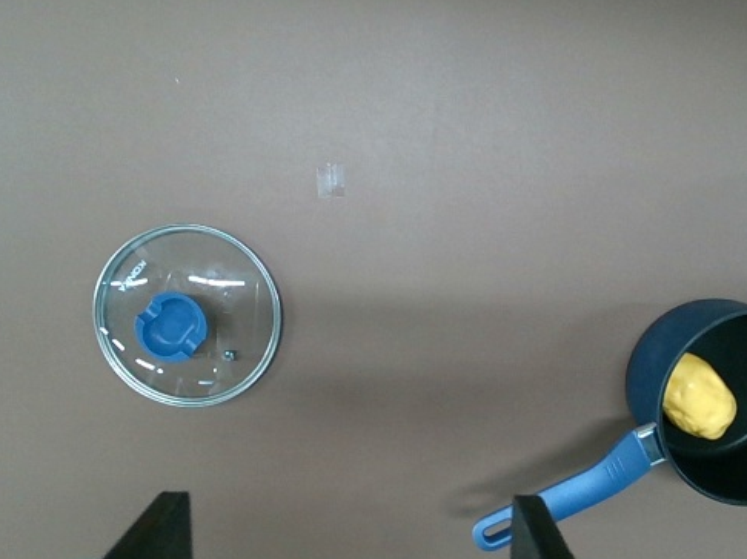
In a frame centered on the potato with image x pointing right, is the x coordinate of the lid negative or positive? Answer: Negative.
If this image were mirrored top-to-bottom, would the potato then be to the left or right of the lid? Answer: Right.
